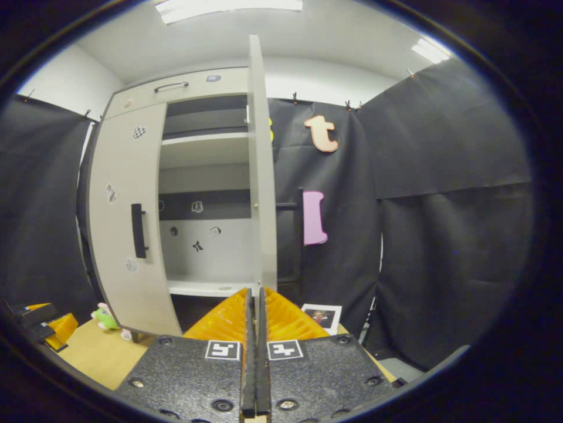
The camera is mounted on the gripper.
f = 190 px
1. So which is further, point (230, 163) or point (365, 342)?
point (365, 342)
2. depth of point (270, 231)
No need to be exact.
16 cm
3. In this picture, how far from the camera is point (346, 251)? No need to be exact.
99 cm
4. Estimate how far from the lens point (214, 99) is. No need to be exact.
43 cm
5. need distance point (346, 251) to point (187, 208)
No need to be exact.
84 cm
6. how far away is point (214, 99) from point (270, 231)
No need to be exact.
50 cm
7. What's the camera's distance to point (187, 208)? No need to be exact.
62 cm
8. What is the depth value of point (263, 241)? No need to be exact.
16 cm
